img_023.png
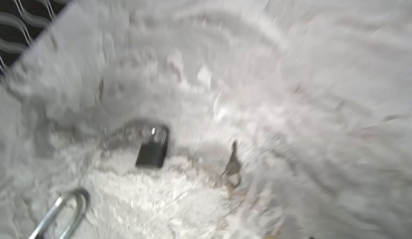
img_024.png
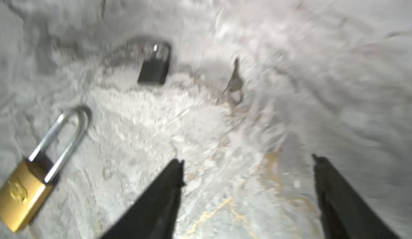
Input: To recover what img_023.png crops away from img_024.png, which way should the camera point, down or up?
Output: Down
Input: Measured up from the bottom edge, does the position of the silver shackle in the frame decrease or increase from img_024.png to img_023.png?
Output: Decrease
